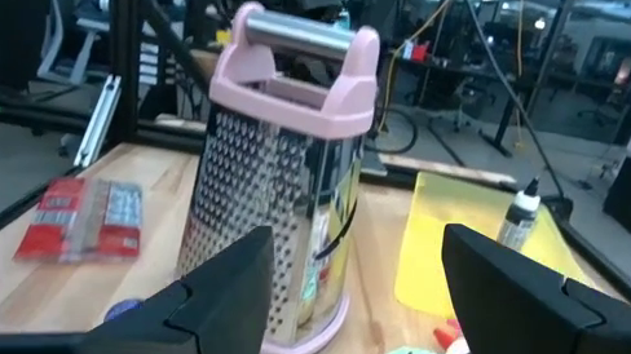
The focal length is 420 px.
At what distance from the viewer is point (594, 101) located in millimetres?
4730

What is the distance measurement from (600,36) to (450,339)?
543.3cm

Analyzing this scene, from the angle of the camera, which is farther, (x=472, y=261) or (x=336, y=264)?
(x=336, y=264)

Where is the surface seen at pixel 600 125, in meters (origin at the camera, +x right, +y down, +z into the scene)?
(3.324, -0.594, 4.765)

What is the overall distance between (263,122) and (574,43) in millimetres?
5405

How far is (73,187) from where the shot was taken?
500mm

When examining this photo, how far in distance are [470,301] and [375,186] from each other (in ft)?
2.087

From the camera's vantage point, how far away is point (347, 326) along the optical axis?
0.391 metres

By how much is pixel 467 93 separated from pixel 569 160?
54.52 inches

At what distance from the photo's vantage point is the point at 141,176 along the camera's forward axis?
599 millimetres

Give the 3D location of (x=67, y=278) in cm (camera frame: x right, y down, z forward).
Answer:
(-22.2, 9.1, 38.3)

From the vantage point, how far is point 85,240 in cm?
41.9

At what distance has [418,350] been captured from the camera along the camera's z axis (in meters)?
0.332

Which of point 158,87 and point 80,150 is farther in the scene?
point 158,87

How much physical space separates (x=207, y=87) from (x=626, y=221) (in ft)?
11.792

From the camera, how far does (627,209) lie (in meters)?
3.142

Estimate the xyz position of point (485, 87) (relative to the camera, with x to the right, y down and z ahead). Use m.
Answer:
(1.983, -1.047, 4.833)

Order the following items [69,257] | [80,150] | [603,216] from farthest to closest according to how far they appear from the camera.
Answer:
[603,216] > [80,150] > [69,257]

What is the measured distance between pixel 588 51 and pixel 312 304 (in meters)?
5.472

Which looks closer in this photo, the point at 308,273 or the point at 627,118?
the point at 308,273

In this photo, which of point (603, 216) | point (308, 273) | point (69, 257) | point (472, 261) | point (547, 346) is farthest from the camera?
point (603, 216)

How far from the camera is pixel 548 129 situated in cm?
487.7

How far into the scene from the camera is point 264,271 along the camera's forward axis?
3.64 inches
